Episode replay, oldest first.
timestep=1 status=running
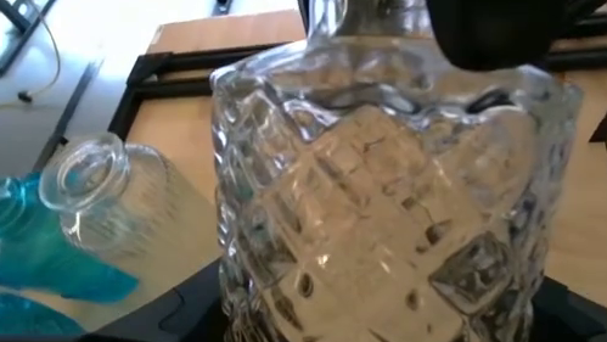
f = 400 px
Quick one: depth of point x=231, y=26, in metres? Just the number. 0.636
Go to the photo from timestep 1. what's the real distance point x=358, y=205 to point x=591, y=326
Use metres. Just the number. 0.041
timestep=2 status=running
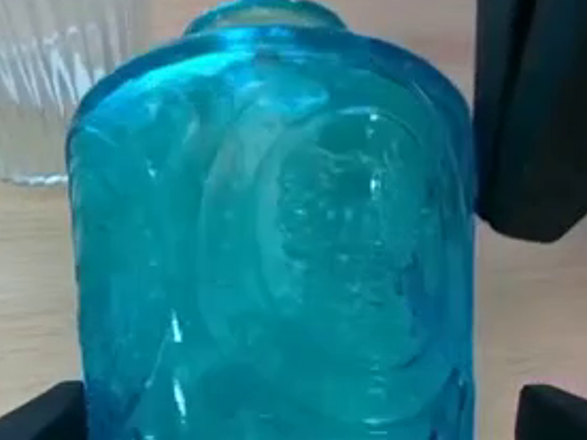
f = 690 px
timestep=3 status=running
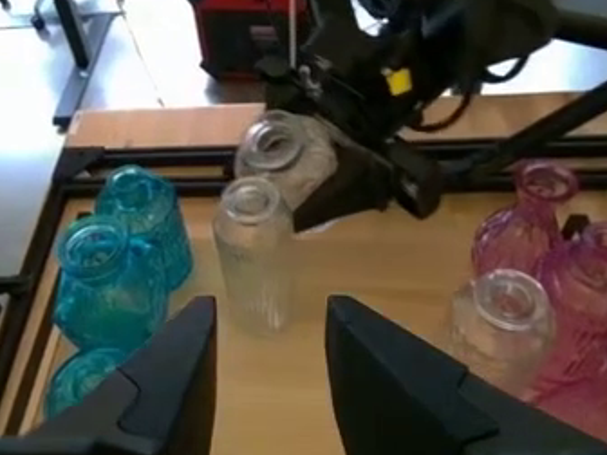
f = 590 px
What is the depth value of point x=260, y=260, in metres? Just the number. 0.390
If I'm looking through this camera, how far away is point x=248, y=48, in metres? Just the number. 2.075
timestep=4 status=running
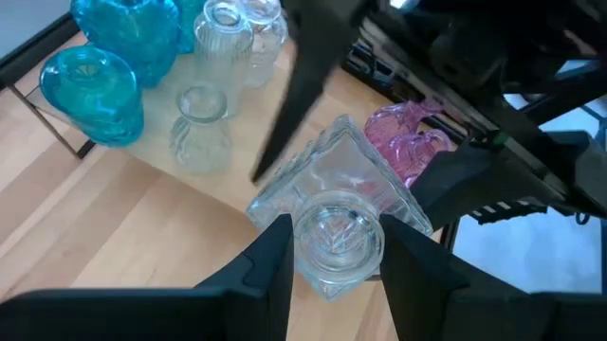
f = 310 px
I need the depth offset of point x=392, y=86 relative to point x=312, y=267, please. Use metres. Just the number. 0.532
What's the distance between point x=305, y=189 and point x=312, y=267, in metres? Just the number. 0.030
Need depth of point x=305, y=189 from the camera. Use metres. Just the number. 0.119
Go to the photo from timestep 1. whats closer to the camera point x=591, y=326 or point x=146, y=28 point x=591, y=326
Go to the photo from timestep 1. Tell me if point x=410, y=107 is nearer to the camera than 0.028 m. no
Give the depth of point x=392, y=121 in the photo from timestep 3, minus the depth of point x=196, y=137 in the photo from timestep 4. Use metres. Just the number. 0.150
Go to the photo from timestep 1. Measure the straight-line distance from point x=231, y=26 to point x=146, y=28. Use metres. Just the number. 1.771
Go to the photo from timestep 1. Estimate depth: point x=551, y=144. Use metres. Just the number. 0.066
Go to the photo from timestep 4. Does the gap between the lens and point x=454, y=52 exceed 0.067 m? yes
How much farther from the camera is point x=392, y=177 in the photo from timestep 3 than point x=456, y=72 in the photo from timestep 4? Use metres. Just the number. 0.277
